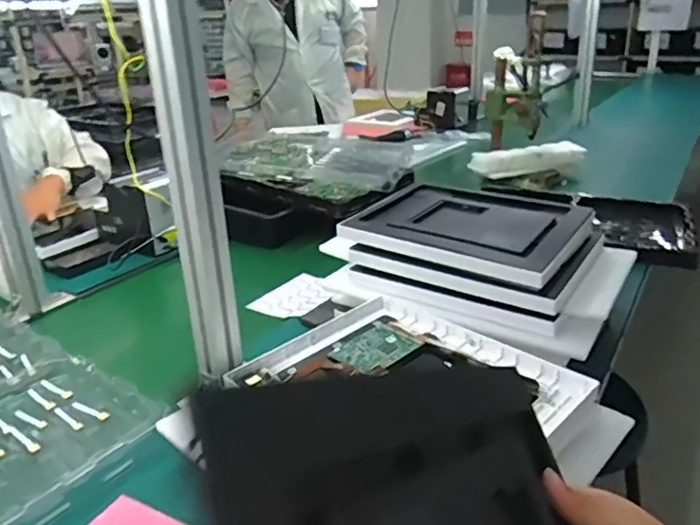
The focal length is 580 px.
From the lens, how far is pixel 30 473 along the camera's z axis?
62.7 centimetres

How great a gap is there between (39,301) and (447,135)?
1580mm

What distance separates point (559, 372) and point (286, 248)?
72.5 centimetres

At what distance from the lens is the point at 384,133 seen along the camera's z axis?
207.1 cm

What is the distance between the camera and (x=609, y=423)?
60.7 centimetres

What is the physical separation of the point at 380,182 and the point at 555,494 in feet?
3.135

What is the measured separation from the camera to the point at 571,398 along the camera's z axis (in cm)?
59.5

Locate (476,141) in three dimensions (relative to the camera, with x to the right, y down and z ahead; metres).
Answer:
(0.467, -0.446, 2.123)

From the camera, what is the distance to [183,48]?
1.904ft

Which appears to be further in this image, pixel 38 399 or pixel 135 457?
pixel 38 399

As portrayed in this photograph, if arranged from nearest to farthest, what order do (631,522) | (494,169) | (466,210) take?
(631,522) < (466,210) < (494,169)

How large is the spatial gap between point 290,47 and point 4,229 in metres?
1.565

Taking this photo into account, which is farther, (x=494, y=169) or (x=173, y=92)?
(x=494, y=169)

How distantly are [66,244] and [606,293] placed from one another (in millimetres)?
1020

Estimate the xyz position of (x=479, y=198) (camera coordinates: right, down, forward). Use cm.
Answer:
(20.8, -10.3, 93.0)

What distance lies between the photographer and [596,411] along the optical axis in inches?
23.90

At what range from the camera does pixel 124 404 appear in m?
0.729

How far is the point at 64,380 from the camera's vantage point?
2.573ft

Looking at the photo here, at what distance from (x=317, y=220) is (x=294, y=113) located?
125.1cm

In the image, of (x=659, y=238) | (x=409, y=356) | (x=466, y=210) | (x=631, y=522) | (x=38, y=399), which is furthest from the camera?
(x=659, y=238)

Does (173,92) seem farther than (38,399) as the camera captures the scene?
No

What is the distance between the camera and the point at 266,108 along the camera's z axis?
7.598 feet

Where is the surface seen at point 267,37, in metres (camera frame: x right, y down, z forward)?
(-0.325, -0.884, 2.257)
